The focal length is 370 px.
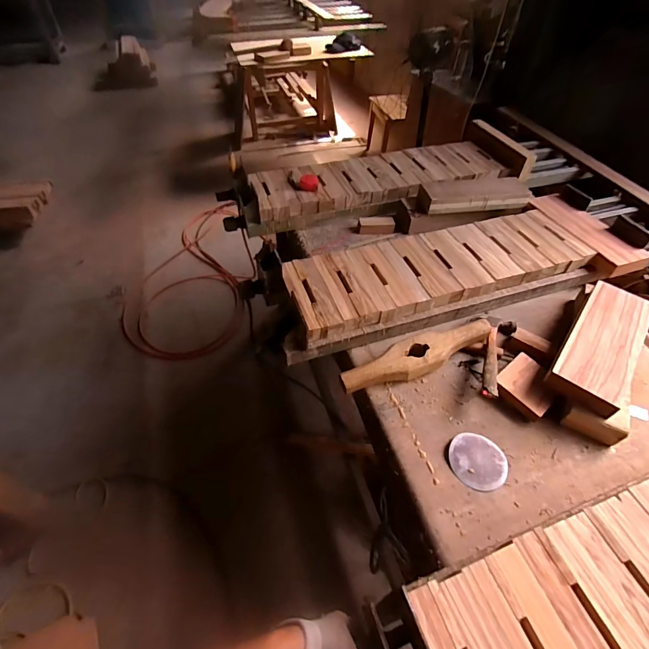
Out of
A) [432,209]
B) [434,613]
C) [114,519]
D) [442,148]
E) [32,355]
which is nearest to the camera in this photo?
[434,613]

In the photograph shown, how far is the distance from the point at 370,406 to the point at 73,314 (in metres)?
1.715

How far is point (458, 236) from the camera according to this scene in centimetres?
108.6

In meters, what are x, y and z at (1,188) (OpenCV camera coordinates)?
(-1.879, -0.790, 2.148)

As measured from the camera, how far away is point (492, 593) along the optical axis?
54.8cm

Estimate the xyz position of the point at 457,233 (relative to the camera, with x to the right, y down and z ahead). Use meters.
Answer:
(0.395, -0.269, 1.094)

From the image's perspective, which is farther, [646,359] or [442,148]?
[442,148]

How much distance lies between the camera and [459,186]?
3.949ft

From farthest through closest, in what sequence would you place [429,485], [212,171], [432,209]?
1. [212,171]
2. [432,209]
3. [429,485]

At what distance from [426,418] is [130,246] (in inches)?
79.07

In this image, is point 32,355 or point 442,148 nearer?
point 442,148

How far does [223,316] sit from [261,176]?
33.86 inches

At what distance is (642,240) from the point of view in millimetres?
1063

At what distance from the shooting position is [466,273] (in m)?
0.979

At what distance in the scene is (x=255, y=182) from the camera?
1.227 m

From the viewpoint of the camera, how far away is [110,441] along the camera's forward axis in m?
1.496

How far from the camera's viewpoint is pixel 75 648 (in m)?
0.847

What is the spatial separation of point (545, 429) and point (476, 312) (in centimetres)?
33.8

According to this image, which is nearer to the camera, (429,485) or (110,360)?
(429,485)

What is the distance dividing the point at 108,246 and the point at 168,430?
4.087 feet

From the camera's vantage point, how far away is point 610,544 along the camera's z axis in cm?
59.4

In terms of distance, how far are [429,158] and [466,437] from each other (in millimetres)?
1075

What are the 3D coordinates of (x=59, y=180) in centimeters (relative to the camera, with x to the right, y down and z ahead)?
(-164.1, -89.3, 228.3)
